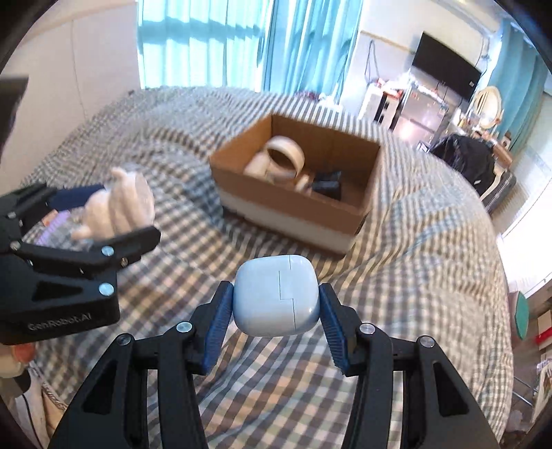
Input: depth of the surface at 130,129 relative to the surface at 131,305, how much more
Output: 24.9 cm
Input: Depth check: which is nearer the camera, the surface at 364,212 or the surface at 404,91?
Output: the surface at 364,212
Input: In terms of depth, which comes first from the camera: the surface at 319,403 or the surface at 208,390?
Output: the surface at 319,403
